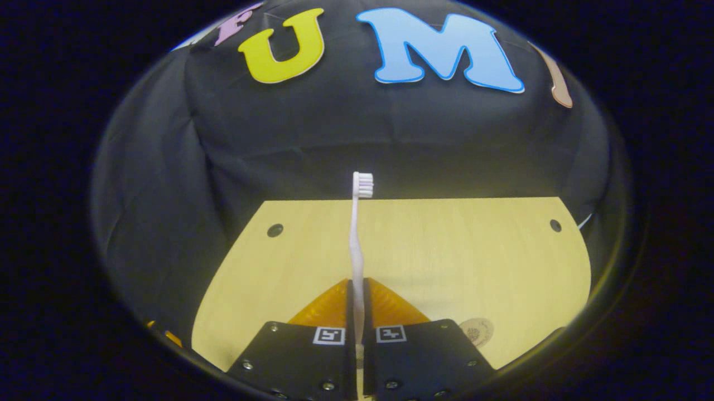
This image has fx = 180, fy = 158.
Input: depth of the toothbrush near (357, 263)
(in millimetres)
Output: Close to 139 millimetres.
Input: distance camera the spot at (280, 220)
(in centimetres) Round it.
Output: Its depth is about 55 centimetres.
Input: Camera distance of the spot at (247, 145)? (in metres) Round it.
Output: Somewhere near 0.56 metres.
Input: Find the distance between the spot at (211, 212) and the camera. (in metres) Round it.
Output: 0.68 metres or so.
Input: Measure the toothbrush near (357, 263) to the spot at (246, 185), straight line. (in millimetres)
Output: Approximately 774 millimetres.
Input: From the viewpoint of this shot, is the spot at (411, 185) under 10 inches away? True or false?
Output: false
